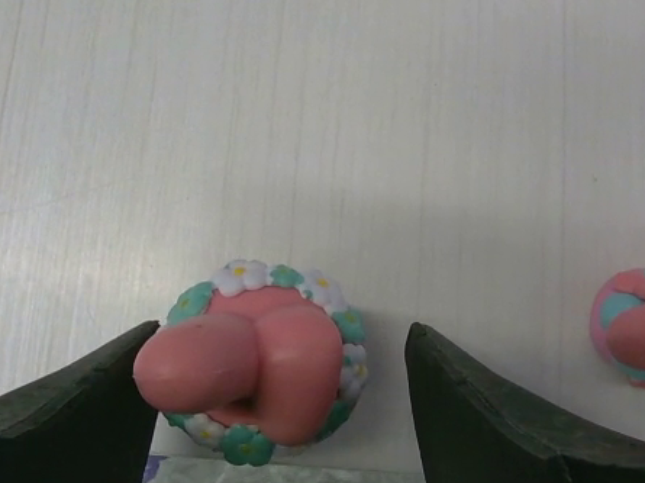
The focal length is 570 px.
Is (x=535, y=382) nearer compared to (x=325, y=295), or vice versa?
(x=325, y=295)

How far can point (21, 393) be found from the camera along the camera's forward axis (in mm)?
93

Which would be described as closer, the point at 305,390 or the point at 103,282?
the point at 305,390

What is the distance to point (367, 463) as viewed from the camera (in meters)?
0.155

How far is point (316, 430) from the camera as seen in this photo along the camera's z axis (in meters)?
0.110

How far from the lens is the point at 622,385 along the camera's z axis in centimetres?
16.3

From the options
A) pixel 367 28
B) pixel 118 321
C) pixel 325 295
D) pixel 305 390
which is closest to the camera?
pixel 305 390

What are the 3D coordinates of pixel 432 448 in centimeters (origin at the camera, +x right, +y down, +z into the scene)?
(2.3, 4.3, 11.7)

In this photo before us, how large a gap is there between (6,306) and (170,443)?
60mm

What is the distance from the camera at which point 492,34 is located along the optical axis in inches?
7.11

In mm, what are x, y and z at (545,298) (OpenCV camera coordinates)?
(65, 16, 166)

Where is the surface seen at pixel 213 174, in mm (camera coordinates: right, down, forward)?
(-32, -19, 167)

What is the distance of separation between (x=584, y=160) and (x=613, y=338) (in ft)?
0.210

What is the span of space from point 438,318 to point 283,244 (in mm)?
49

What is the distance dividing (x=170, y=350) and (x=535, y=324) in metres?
0.112

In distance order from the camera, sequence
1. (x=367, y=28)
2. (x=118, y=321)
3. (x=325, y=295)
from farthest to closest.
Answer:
(x=367, y=28) → (x=118, y=321) → (x=325, y=295)

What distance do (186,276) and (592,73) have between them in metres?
0.138

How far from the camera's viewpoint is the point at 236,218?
16.5cm

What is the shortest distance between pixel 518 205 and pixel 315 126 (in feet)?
0.212

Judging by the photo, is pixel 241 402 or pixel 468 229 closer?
pixel 241 402

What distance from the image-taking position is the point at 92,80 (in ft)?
0.558

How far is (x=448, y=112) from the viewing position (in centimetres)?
17.5

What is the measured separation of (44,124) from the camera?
0.167 meters
